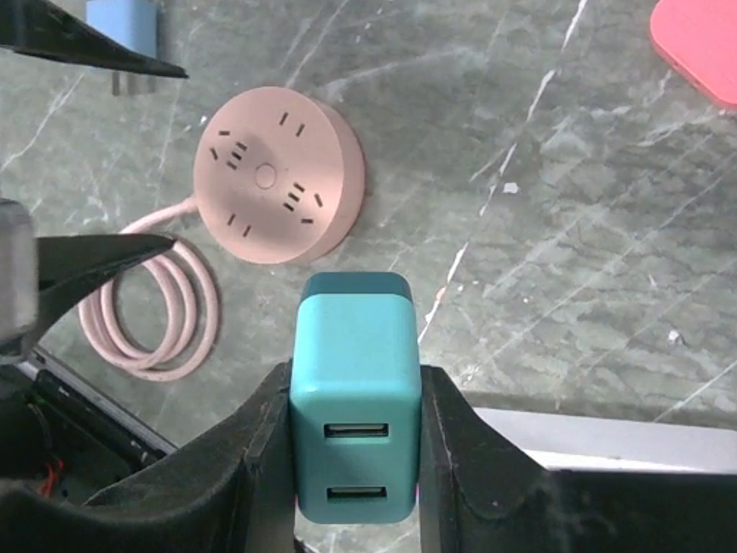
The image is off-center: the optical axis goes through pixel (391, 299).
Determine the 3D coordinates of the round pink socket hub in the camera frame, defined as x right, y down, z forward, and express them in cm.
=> (-6.3, -6.8, 35.4)
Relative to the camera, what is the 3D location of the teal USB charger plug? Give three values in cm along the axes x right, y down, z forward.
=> (-0.7, 1.4, 12.0)
